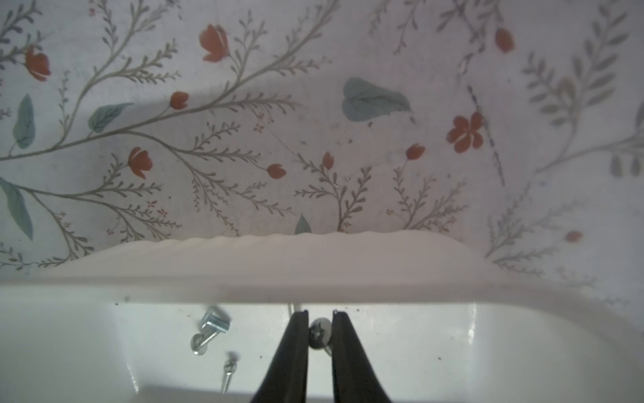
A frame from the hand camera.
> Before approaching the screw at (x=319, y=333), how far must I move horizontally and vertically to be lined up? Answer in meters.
left: 0.000 metres, down: 0.003 metres
